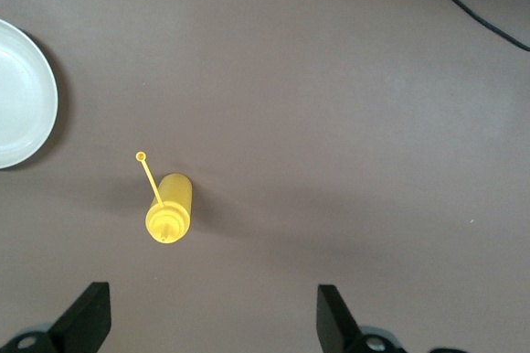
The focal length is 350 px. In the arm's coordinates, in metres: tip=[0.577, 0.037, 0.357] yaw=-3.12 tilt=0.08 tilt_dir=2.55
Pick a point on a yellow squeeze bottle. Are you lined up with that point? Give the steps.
Yellow squeeze bottle: pixel (169, 212)
Spot straight below the gripper: (213, 164)
Gap right in the image ≈ -0.049 m
Gap up in the image ≈ -0.027 m
Image right, in the arm's axes = (cos(yaw), sin(yaw)) = (cos(-3.12), sin(-3.12)) = (-1.000, -0.022)
Image up, in the arm's axes = (-sin(yaw), cos(yaw)) = (0.022, -1.000)
Move = gap right · image right + gap up · image up = -0.049 · (-1.000, -0.022) + (-0.027) · (0.022, -1.000) = (0.048, 0.028) m
New position = tip + move = (0.577, 0.037) + (0.048, 0.028) = (0.625, 0.065) m
Distance to move = √(0.048² + 0.028²) = 0.056 m
Lined up (within 0.02 m)? 0.056 ≥ 0.02, so no
